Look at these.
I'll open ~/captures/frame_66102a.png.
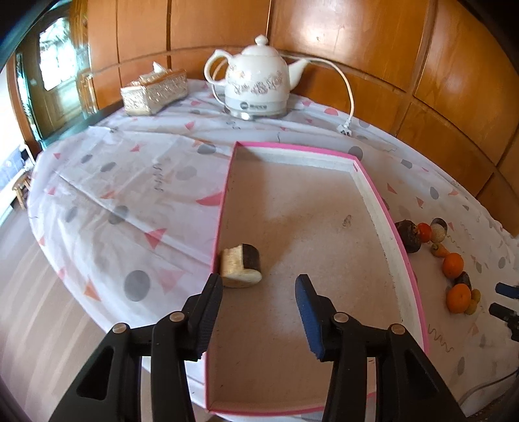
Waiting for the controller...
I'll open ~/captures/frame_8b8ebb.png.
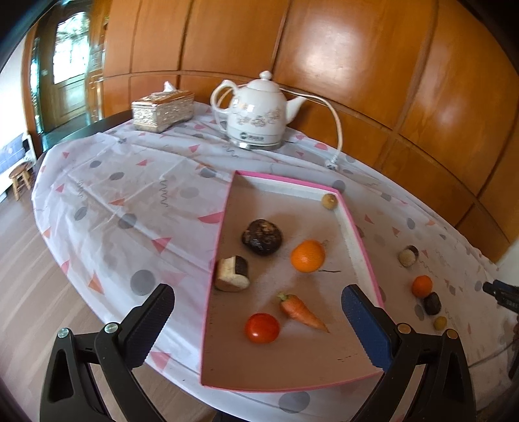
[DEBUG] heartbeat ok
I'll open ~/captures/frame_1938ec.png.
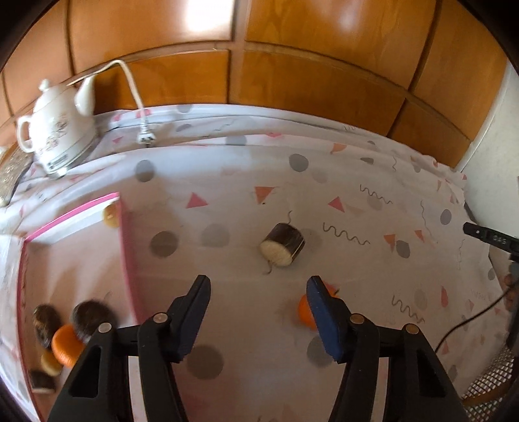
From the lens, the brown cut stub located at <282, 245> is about 17.2 cm away.
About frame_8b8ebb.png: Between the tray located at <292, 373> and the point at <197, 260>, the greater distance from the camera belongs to the point at <197, 260>.
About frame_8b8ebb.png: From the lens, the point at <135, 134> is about 43.2 cm away.
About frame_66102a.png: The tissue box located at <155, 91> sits 36.6 cm from the camera.
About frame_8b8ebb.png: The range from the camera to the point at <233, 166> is 37.3 cm.
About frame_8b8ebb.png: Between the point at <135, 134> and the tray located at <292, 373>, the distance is 60.9 cm.
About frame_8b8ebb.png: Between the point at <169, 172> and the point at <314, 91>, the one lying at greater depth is the point at <314, 91>.
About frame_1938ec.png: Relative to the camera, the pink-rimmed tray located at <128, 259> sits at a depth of 15.3 cm.
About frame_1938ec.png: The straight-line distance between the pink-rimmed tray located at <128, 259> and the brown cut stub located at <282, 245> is 14.2 cm.
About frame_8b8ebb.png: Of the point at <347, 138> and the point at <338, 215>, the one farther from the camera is the point at <347, 138>.
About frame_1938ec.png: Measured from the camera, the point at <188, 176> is 24.3 cm away.
